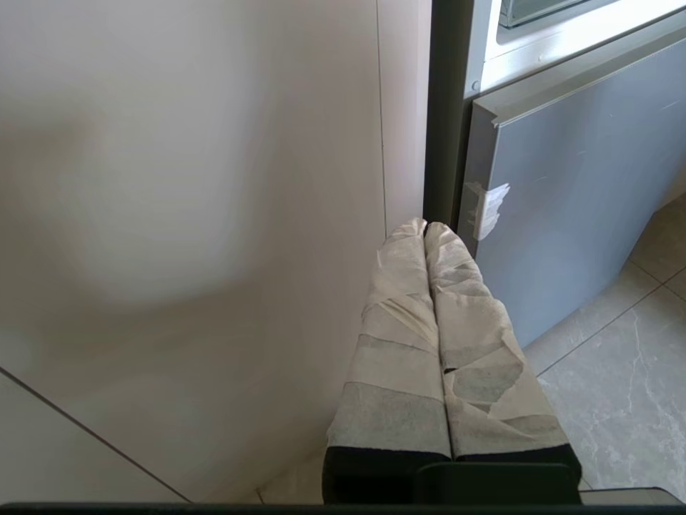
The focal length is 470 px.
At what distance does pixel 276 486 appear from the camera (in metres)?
1.033

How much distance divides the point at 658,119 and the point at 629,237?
40.3 cm

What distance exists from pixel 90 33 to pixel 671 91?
782 mm

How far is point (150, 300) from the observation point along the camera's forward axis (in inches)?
21.06

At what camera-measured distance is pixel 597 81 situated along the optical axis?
57.1 centimetres

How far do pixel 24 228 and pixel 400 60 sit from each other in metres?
0.386

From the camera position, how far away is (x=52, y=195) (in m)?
0.409

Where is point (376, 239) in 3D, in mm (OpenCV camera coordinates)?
(49, -27, 683)

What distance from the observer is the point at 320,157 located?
1.734 feet

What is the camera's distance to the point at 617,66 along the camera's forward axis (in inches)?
23.15

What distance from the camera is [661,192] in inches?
38.73

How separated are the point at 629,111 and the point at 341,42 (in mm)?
474

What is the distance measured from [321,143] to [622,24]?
46.8 centimetres

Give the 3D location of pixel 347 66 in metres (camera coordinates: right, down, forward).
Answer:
(0.005, -0.190, 0.472)

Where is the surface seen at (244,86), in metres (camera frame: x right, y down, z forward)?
(-0.087, -0.153, 0.429)

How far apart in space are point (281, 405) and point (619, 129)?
721 mm

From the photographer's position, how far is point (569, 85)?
1.851 feet

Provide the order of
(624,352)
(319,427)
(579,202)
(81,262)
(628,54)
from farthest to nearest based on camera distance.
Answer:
(624,352) → (319,427) → (579,202) → (628,54) → (81,262)

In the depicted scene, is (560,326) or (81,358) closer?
(81,358)

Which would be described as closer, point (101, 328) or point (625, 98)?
point (101, 328)

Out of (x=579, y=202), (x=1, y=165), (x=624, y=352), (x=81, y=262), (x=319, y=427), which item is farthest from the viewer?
(x=624, y=352)

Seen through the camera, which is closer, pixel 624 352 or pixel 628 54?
pixel 628 54

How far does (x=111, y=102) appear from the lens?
383 mm
